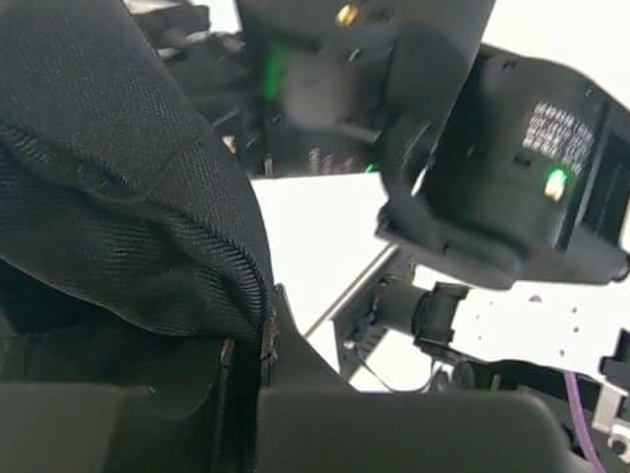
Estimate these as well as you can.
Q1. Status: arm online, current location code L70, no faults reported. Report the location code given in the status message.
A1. L70

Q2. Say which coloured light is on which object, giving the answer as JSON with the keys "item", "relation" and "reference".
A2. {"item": "green light", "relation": "on", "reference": "black device with white printed text"}

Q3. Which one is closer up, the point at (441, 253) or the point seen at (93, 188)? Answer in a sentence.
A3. In this photo, of the point at (441, 253) and the point seen at (93, 188), the one closer to the camera is the point seen at (93, 188).

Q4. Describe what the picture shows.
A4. Dark ribbed fabric-like material hangs close to the camera on the left, with black mechanical equipment bearing green lights and a bright white surface behind it.

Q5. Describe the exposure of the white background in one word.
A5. Overexposed

